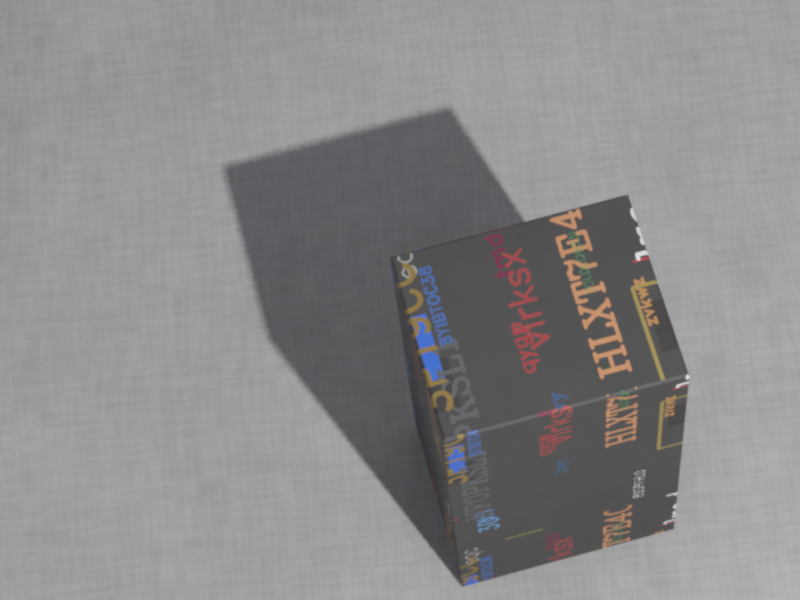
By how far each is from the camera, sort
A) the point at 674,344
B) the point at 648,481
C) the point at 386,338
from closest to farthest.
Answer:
the point at 674,344
the point at 648,481
the point at 386,338

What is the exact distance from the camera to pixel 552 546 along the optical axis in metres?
0.903

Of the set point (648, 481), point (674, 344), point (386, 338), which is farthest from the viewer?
point (386, 338)

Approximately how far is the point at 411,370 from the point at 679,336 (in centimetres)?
13.0

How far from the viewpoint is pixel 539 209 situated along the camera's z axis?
3.205 feet

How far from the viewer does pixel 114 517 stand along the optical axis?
0.937 metres

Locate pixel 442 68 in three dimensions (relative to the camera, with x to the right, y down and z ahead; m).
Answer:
(0.016, -0.089, 1.004)

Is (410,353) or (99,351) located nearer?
(410,353)

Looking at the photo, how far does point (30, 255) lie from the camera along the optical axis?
982 mm

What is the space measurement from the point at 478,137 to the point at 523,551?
0.175 m

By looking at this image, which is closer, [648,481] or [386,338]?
[648,481]

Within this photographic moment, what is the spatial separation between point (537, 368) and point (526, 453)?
0.110 ft

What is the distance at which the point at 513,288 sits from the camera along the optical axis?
31.79 inches

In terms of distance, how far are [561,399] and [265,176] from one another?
236 millimetres

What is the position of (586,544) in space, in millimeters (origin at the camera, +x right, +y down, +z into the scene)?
(65, 86, 911)

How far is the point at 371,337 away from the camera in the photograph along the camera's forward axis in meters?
0.960

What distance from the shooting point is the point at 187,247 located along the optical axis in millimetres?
980

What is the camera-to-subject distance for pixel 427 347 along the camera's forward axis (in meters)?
0.801

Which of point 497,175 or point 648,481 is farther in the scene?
point 497,175

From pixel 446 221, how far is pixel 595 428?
18.5 cm

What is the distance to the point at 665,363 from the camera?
2.605 ft

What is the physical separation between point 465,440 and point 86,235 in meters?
0.247

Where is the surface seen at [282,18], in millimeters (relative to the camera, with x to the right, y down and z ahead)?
(-46, -110, 1018)
